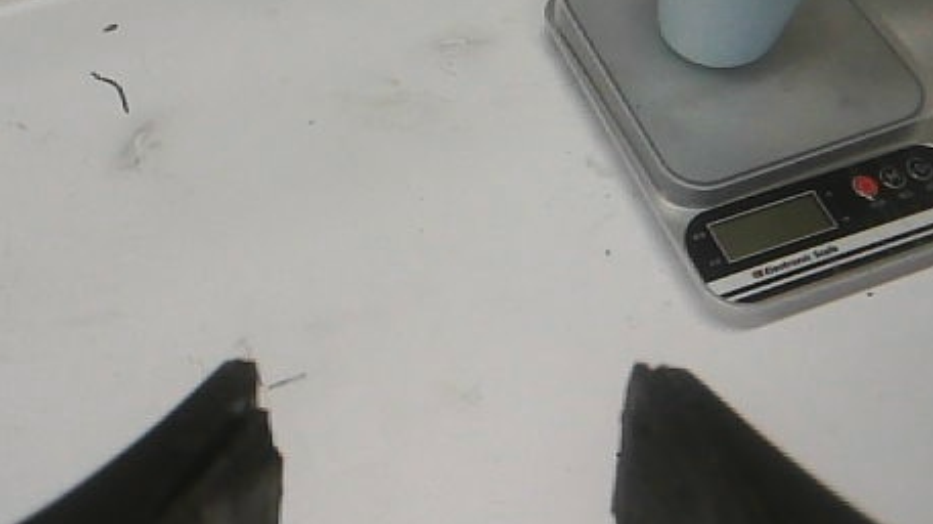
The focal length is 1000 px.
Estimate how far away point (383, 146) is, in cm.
49.8
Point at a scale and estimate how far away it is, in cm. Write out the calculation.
Location: (794, 172)
Opposite edges: (641, 185), (891, 41)
Span in pixels = sqrt((891 - 641)^2 + (185 - 41)^2) = 289 px
True span: about 14.3 cm
Distance = focal length * true span / span in pixels = 1000 * 14.3 / 289 = 49.5 cm
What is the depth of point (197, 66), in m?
0.528
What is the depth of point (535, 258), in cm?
46.1
